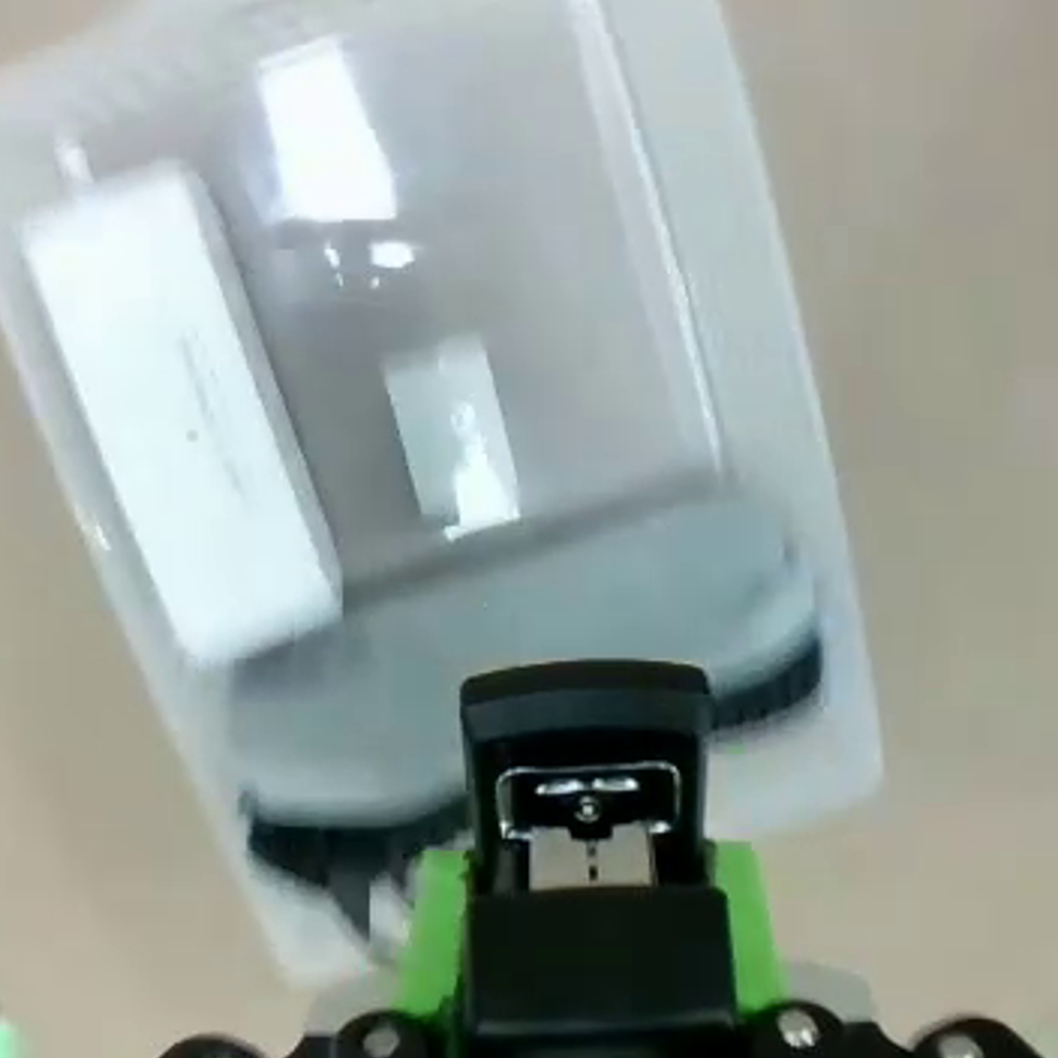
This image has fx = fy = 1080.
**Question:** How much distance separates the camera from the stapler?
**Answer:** I'd say 14.0 centimetres.

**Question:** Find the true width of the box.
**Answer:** Around 5.2 centimetres across.

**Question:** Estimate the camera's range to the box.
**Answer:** 27.8 centimetres, roughly.

